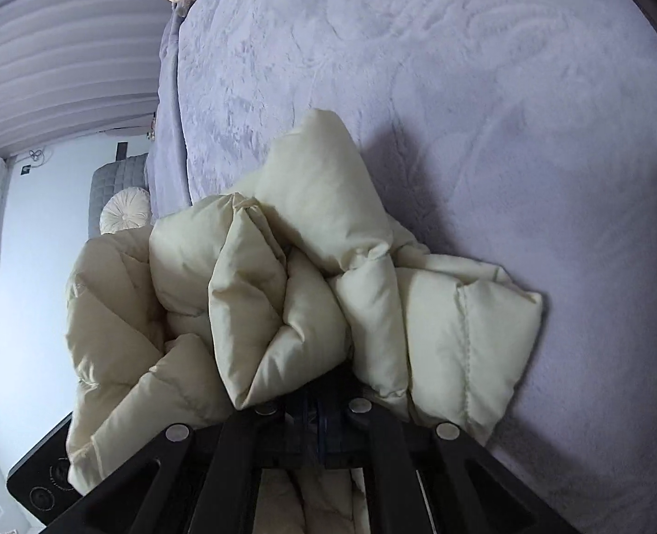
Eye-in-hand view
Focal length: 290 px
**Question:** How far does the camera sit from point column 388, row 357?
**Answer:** approx. 8.0 centimeters

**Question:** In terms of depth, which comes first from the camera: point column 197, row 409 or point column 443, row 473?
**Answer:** point column 443, row 473

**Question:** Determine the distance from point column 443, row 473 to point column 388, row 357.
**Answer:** approx. 3.9 centimeters

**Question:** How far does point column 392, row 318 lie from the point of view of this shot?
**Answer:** approx. 8.0 centimeters

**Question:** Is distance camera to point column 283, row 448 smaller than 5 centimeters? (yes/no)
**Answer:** no

